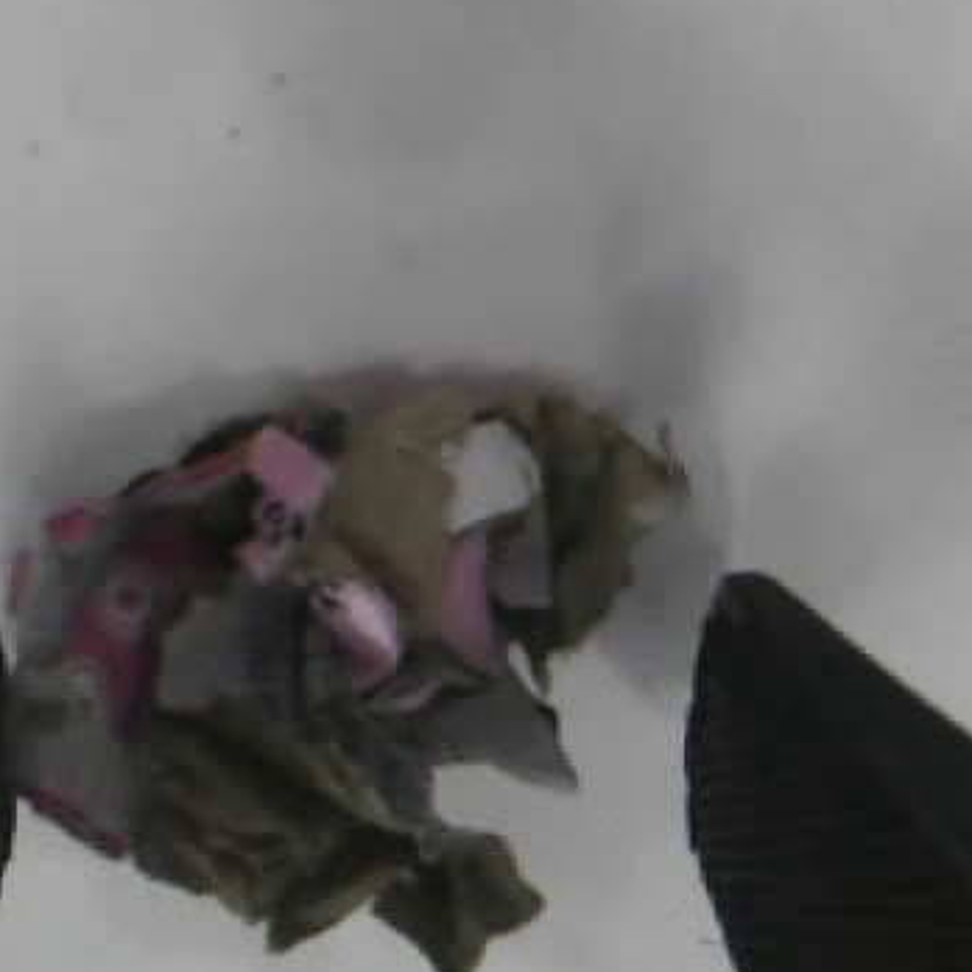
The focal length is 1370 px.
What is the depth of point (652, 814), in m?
0.14
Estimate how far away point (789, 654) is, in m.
0.10
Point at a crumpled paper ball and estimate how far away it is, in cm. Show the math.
Position in the image: (325, 666)
Endpoints: (219, 900), (401, 375)
Size in the image = √((401 − 219)² + (900 − 375)²) = 556 px
True size ≈ 4.4 cm
Distance from the camera = focal length × true size ÷ size in the image = 1370 × 4.4 ÷ 556 = 10.8 cm
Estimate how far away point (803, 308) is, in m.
0.11
